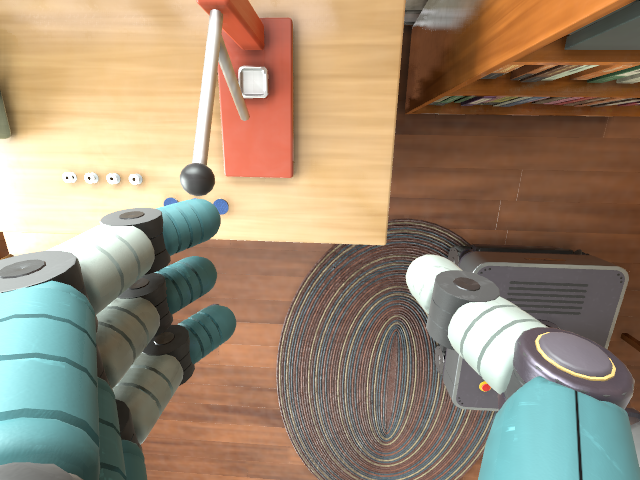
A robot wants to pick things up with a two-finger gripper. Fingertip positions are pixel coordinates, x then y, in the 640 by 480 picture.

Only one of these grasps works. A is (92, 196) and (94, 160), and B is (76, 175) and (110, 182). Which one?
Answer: A

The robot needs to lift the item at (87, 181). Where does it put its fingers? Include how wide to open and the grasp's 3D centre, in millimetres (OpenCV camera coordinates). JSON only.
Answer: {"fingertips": [[88, 166], [95, 189]], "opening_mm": 46, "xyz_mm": [-451, -122, 628]}

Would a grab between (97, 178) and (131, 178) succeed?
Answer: No

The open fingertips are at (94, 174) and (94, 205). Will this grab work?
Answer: No

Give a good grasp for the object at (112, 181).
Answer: [[109, 166], [116, 188]]

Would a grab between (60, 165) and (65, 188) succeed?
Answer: No

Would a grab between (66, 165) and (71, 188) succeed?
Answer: Yes

